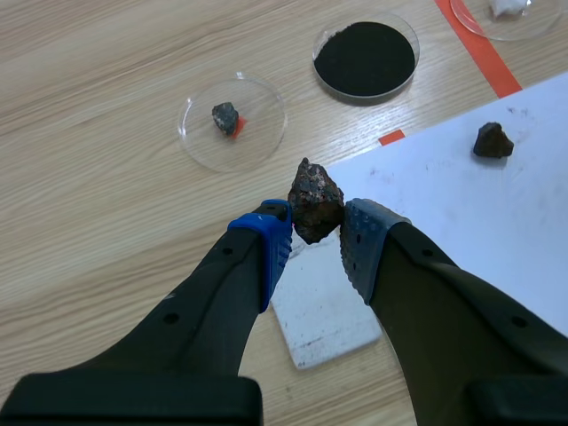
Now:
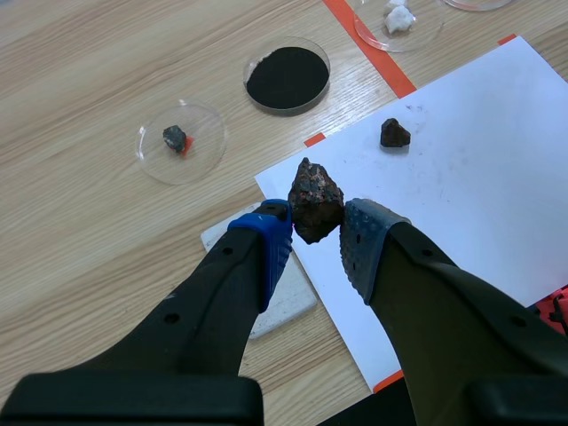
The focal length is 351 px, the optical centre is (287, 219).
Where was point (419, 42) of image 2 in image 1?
[530, 30]
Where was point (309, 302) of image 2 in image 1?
[372, 334]
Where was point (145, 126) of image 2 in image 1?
[191, 99]
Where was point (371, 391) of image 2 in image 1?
out of view
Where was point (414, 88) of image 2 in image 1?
[520, 87]
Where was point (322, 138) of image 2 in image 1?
[401, 136]
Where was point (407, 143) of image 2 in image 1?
[508, 154]
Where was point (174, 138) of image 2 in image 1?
[225, 118]
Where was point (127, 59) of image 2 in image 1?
[176, 17]
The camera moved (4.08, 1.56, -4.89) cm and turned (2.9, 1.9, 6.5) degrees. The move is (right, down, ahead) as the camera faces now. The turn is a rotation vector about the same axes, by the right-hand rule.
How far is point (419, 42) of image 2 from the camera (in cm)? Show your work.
Match in image 1: (530, 30)
Lens distortion: small
Corrected for the turn = (530, 30) rotated by (-2.9, -1.9, -6.5) degrees = (486, 32)
Shift in x = 486 - 419 = 67 px
Pixels from centre = 486 - 287 = 199 px
Depth = (focal length · move right - pixels from centre · move ahead) / shift = (351 · 4.08 - 199 · (-4.89)) / 67 = (1432.08 - (-973.11)) / 67 = 2405.19 / 67 = 35.9 cm
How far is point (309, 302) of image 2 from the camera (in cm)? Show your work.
Match in image 1: (372, 334)
Lens distortion: small
Corrected for the turn = (372, 334) rotated by (-2.9, -1.9, -6.5) degrees = (375, 343)
Shift in x = 375 - 309 = 66 px
Pixels from centre = 375 - 287 = 88 px
Depth = (focal length · move right - pixels from centre · move ahead) / shift = (351 · 4.08 - 88 · (-4.89)) / 66 = (1432.08 - (-430.32)) / 66 = 1862.4 / 66 = 28.2 cm
